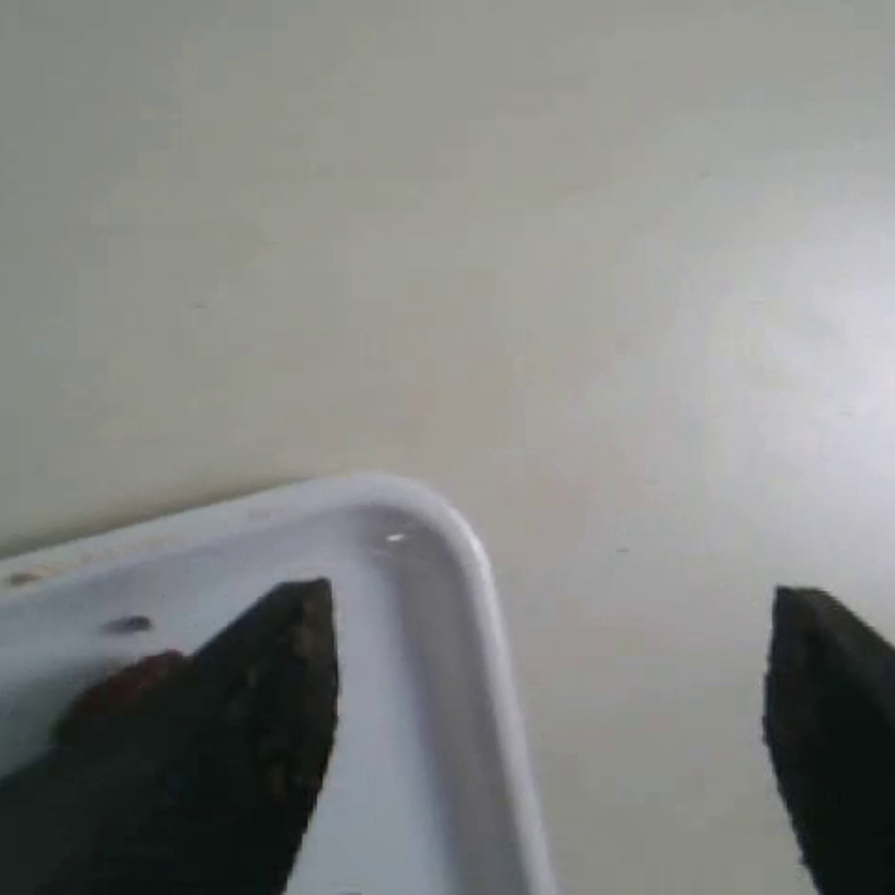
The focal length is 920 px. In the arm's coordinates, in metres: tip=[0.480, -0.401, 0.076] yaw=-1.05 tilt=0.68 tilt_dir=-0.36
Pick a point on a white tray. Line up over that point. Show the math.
White tray: at (429, 806)
Going straight down, the gripper lands at: (339, 575)
Error right in the image ~ 0.021 m
Error up in the image ~ -0.051 m
Image right, in the arm's axes = (cos(yaw), sin(yaw)) = (cos(-1.05), sin(-1.05)) = (0.498, -0.867)
Image up, in the arm's axes = (-sin(yaw), cos(yaw)) = (0.867, 0.498)
Move = error right * image right + error up * image up = 0.021 * (0.498, -0.867) + (-0.051) * (0.867, 0.498) = (-0.034, -0.044) m
Target = tip + move = (0.480, -0.401) + (-0.034, -0.044) = (0.446, -0.445) m
Distance to move = sqrt((-0.034)**2 + (-0.044)**2) = 0.056 m
Lined up before moving (within 0.02 m)? 0.056 >= 0.02, so no
